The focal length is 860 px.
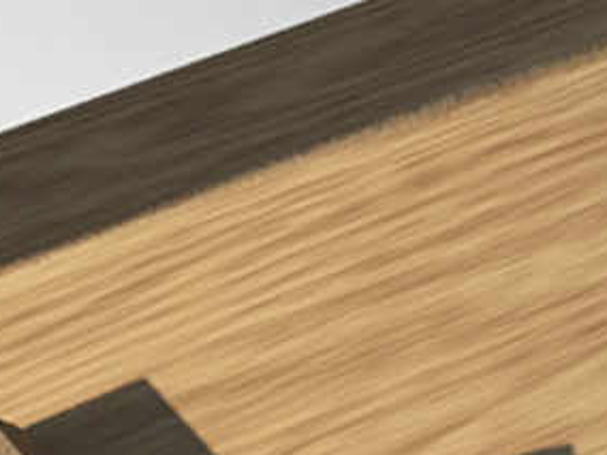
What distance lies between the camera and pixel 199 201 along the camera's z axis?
0.264 m

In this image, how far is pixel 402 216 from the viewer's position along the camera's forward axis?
0.860ft

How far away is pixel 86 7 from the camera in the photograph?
53.85 inches

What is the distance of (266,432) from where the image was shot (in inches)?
9.42

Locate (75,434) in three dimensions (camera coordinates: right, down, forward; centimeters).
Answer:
(-6.3, 5.8, 23.9)

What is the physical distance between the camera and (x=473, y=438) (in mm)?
239

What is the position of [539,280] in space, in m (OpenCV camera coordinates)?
(0.071, 0.016, 0.255)

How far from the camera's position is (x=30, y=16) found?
1.362 meters

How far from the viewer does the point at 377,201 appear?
264 millimetres

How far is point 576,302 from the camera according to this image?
253 millimetres

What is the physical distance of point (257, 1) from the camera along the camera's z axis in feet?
4.508
